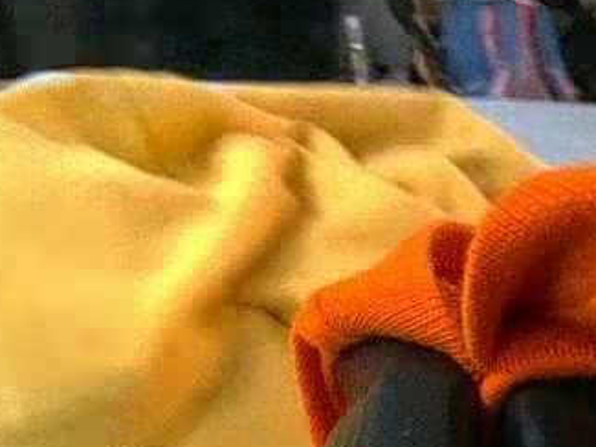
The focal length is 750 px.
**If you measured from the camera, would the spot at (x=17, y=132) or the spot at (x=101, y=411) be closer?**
The spot at (x=101, y=411)

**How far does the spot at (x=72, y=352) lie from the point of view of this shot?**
175 mm

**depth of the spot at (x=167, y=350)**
176 mm

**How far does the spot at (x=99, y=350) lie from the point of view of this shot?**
175 mm

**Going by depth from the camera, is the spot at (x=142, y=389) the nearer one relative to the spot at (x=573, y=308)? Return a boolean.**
False

